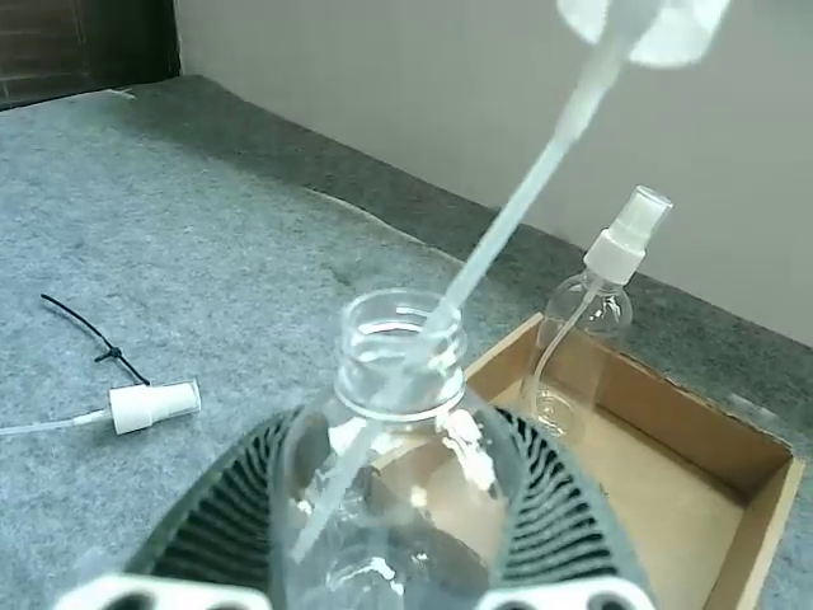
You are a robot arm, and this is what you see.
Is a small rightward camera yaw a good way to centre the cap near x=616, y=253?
yes

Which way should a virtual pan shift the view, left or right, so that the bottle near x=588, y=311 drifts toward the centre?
right

